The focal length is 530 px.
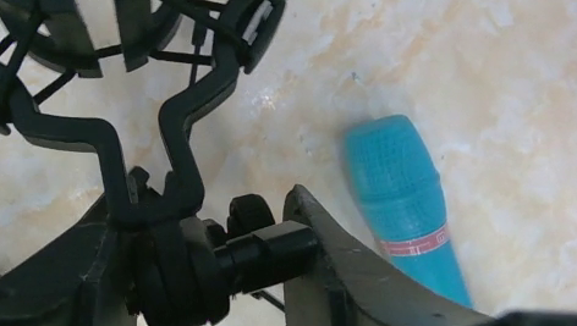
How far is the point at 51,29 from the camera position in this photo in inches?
4.16

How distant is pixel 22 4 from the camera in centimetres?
9.9

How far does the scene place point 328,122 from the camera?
12.41 inches

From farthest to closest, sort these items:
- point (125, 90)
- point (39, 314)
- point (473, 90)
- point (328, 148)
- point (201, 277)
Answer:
point (473, 90), point (328, 148), point (125, 90), point (201, 277), point (39, 314)

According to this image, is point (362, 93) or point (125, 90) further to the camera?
point (362, 93)

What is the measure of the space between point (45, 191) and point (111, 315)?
0.696 ft

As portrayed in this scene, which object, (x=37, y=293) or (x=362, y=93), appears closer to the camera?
(x=37, y=293)

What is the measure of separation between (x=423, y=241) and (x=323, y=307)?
0.22 meters

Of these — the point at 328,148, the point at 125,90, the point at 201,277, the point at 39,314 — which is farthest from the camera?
the point at 328,148

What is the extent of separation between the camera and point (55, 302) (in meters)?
0.07

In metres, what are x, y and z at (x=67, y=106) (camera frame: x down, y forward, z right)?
(-0.030, 0.273, -0.120)

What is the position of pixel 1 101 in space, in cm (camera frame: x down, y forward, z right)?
(-1.3, 10.8, -6.3)

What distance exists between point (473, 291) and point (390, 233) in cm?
8.8

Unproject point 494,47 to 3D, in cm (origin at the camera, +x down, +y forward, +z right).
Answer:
(-7.3, 34.4, 12.6)

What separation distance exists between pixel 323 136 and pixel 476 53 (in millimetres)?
112

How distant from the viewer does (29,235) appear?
0.885 feet

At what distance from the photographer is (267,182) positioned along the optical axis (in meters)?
0.31

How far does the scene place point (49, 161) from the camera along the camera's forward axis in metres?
0.27

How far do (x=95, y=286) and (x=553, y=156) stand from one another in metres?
0.34

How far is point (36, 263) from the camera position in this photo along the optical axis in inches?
3.37

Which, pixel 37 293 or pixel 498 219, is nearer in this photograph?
pixel 37 293

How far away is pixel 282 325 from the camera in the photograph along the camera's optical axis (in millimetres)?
312

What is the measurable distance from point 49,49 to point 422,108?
0.842 feet
